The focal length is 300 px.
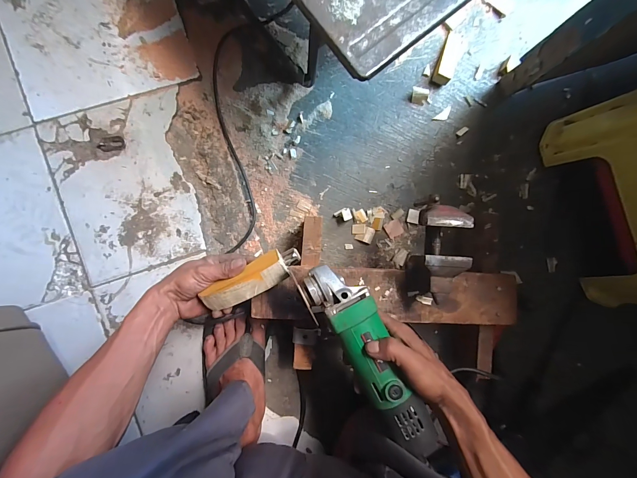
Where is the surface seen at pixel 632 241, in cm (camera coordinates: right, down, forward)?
(49.2, 0.4, 47.0)

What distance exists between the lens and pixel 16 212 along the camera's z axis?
1.655 ft

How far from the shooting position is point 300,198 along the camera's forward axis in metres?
0.561

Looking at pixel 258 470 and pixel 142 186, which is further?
pixel 142 186

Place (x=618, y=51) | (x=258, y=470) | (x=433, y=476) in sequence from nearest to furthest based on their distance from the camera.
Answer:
(x=433, y=476) → (x=258, y=470) → (x=618, y=51)

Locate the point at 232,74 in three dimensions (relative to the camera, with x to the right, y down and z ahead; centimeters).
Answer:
(-15.8, -30.2, 55.1)

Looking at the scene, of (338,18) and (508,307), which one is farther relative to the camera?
(508,307)

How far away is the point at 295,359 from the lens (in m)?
0.486

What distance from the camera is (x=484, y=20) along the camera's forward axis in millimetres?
576

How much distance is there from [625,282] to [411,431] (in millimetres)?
460

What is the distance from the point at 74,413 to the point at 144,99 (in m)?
0.484

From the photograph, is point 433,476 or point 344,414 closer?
point 433,476

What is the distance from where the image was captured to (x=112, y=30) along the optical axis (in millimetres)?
525

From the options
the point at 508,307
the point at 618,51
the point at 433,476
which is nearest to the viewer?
the point at 433,476

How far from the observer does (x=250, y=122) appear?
1.816 ft

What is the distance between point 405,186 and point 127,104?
521mm

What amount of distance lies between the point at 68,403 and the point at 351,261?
1.413 feet

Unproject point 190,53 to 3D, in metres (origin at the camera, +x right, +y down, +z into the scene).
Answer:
(-0.228, -0.330, 0.534)

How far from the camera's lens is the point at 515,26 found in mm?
582

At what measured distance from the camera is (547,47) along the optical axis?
469mm

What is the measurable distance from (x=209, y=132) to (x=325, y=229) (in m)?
0.278

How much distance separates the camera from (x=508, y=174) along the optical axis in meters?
0.582

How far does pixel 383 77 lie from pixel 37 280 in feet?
2.342
